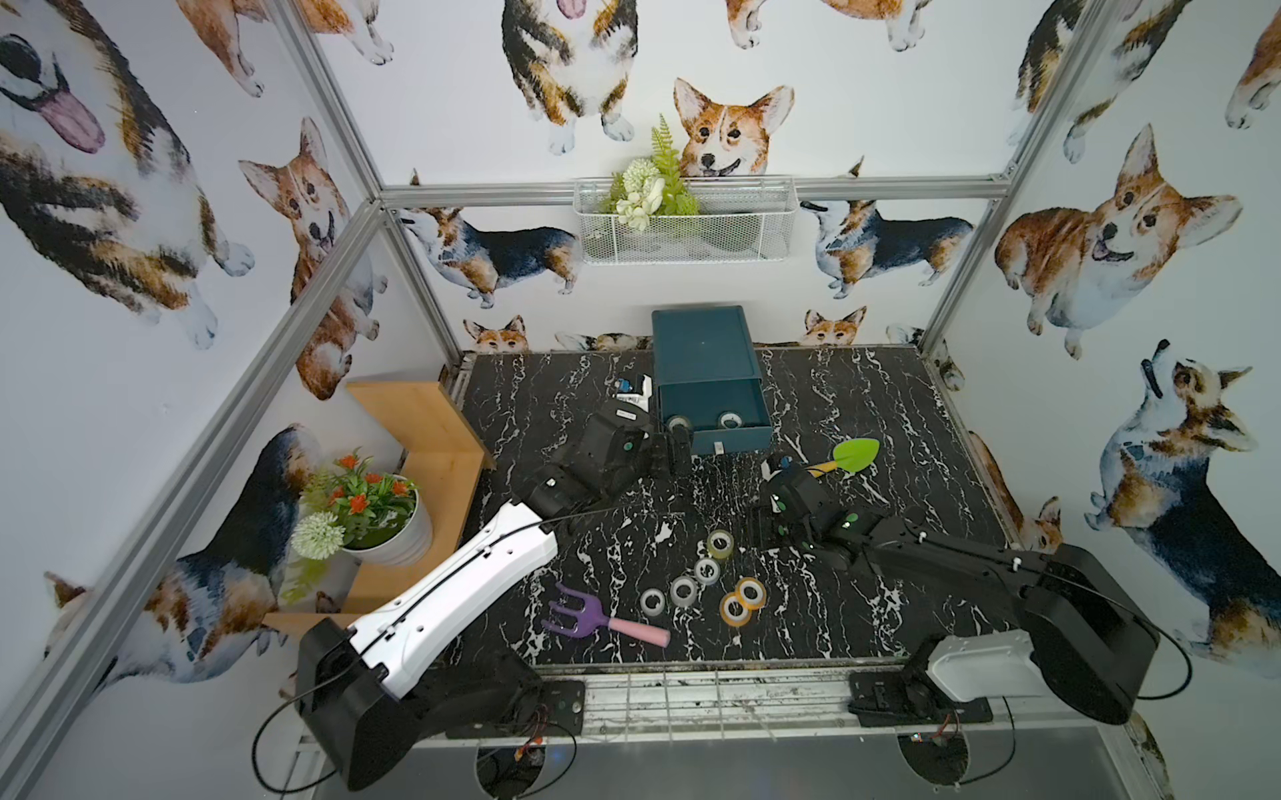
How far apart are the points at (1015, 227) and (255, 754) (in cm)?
129.4
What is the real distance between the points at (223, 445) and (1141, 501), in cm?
120.7
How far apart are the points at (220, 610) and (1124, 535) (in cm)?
123.3
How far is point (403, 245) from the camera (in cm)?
100.2
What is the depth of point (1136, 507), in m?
0.726
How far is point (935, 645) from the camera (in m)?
0.671
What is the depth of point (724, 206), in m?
0.945
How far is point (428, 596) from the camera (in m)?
0.438
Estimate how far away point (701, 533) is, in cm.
94.1
